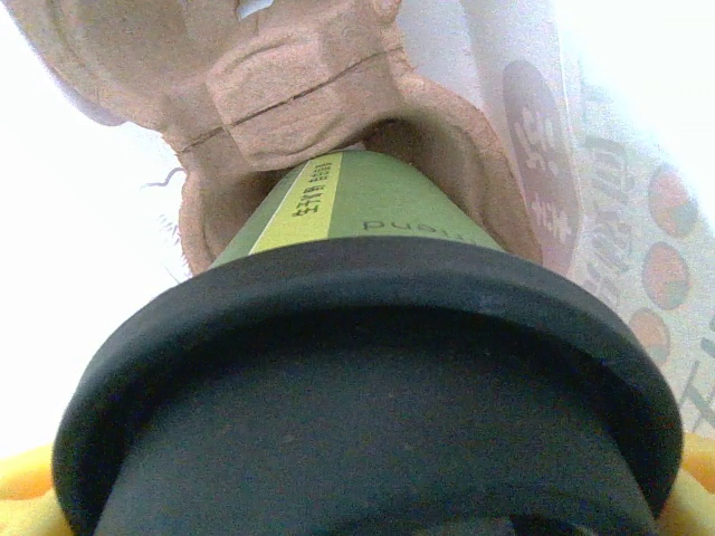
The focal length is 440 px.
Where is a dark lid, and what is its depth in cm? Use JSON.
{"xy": [369, 370], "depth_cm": 5.4}
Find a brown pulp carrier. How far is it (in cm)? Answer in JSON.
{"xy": [280, 78], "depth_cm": 13.7}
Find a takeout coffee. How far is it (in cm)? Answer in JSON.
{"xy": [374, 213], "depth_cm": 8.4}
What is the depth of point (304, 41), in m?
0.13
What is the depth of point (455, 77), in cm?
16.5
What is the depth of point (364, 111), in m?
0.14
